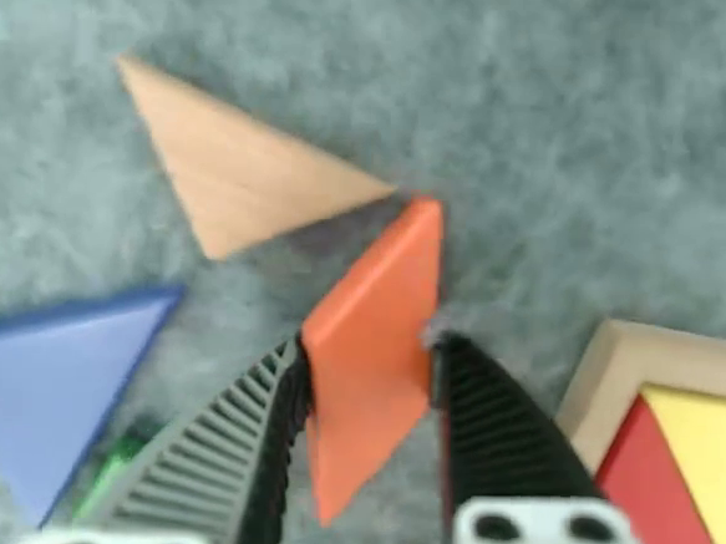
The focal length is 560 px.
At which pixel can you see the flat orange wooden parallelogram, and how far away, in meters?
(377, 280), 0.098 meters

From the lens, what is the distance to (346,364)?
0.337 feet

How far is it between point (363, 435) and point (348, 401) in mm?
12

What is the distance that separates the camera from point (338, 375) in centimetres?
10.3

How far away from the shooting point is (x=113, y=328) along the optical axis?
100 mm

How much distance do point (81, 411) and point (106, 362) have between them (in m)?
0.013

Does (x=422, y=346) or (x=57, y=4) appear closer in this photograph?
(x=57, y=4)

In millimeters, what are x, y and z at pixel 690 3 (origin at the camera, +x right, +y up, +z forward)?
(52, 43, 90)

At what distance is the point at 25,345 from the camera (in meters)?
0.100

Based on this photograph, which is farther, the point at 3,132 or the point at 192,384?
the point at 192,384

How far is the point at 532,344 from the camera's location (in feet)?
0.371

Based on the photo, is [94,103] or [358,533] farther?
[358,533]

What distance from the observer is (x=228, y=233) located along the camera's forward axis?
0.094 meters

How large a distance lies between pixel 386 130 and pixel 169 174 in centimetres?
3.6

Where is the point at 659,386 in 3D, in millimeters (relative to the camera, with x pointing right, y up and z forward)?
(56, -22, 109)

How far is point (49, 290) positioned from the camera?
104mm

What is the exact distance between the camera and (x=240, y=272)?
104 millimetres

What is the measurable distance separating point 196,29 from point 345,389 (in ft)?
0.218
